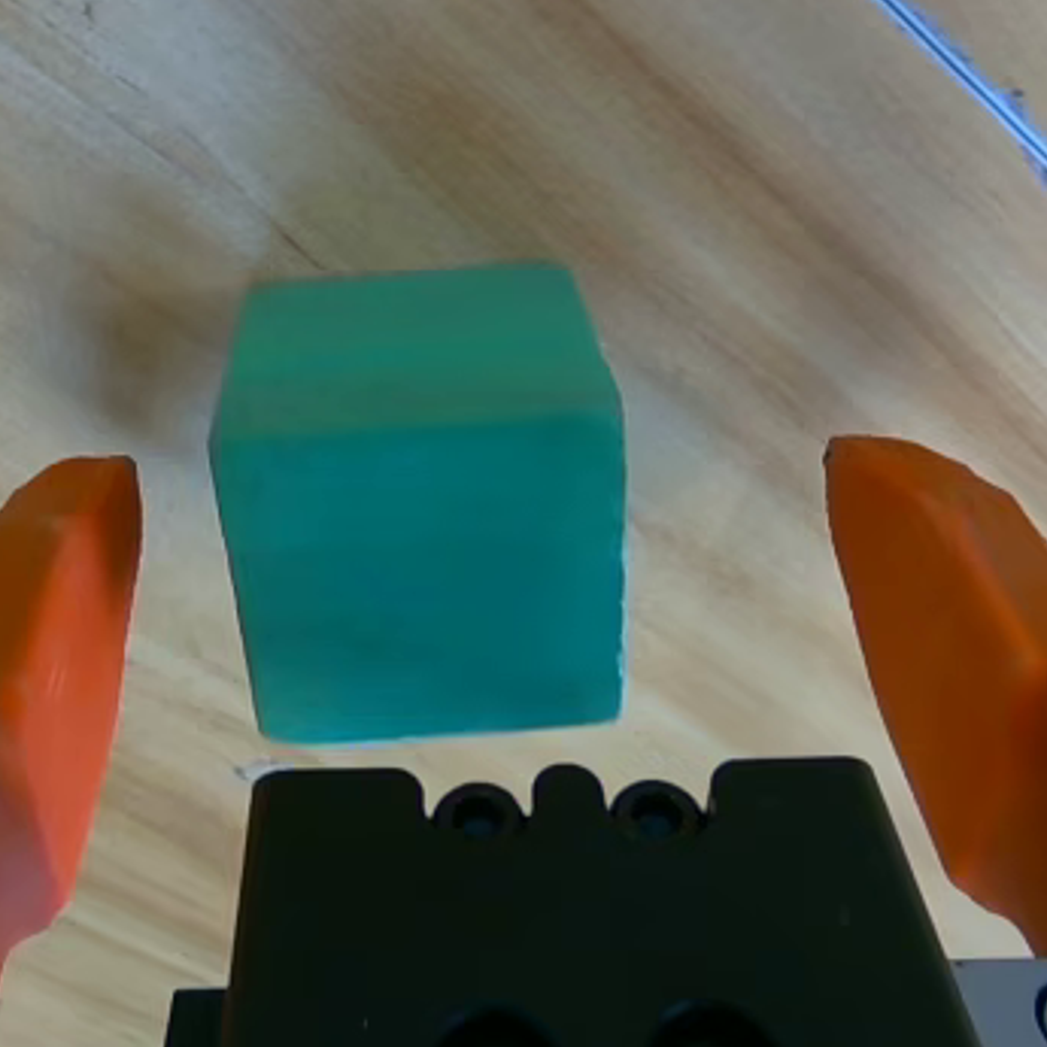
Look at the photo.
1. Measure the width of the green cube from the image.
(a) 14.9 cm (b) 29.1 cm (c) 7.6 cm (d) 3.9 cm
d
